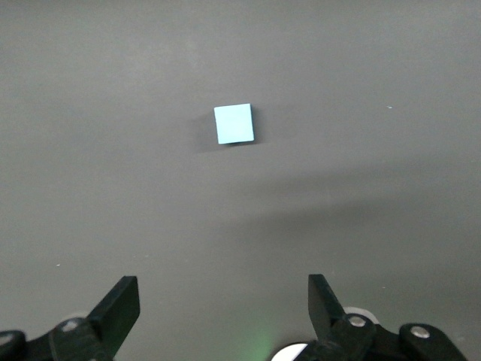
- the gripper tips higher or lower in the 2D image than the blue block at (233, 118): lower
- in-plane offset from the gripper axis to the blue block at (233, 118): left 6 millimetres, then up 141 millimetres
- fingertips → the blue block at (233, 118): 353 millimetres
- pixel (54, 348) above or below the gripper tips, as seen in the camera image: below
